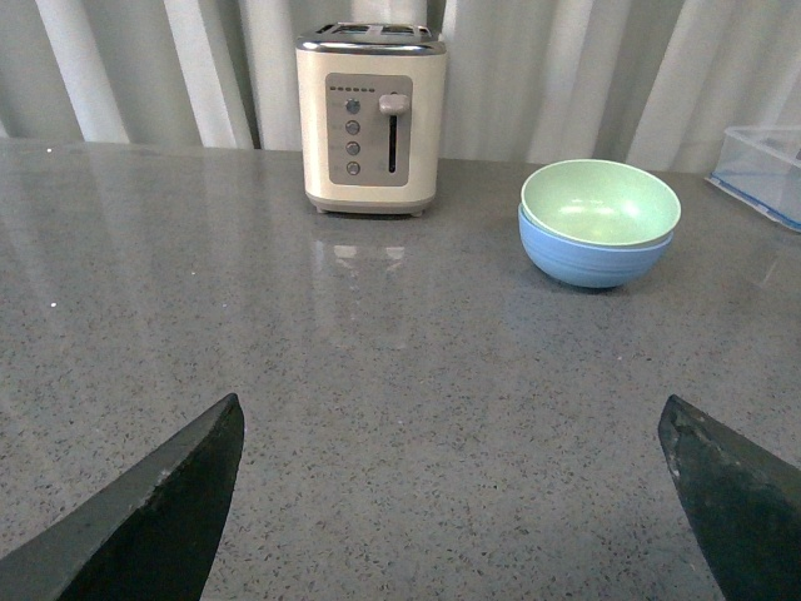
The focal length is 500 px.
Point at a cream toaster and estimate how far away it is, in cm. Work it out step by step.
Location: (371, 80)
Edge pixels: (300, 115), (439, 121)
Size in pixels = √((439 − 300)² + (121 − 115)²) = 139 px
Real size ≈ 14.1 cm
Distance = focal length × real size ÷ size in pixels = 500 × 14.1 ÷ 139 = 50.7 cm
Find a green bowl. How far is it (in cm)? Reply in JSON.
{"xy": [605, 203], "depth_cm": 49.2}
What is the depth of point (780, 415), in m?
0.33
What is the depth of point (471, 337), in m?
0.39
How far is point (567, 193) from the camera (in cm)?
48.9
